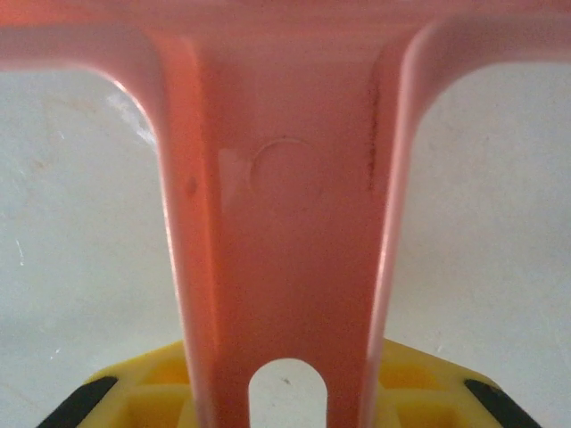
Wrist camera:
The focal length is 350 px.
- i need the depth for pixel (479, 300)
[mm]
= 98
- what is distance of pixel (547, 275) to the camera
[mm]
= 93
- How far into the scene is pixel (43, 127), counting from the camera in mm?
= 87
